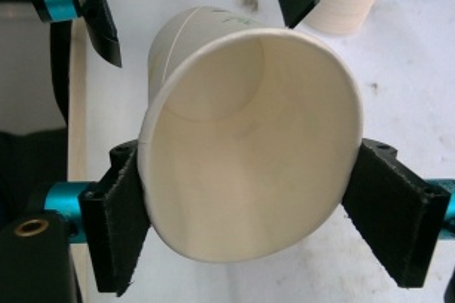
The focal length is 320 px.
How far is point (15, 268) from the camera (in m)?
0.06
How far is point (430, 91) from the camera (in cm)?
30.2
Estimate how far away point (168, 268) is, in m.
0.21
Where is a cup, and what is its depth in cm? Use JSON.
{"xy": [251, 135], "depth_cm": 13.6}
